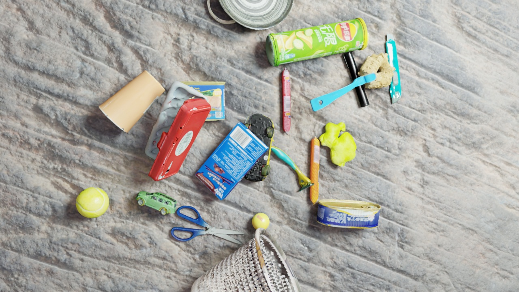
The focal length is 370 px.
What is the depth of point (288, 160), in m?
0.85
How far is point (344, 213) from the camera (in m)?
0.84
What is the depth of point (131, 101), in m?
0.74
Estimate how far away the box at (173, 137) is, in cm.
76.6
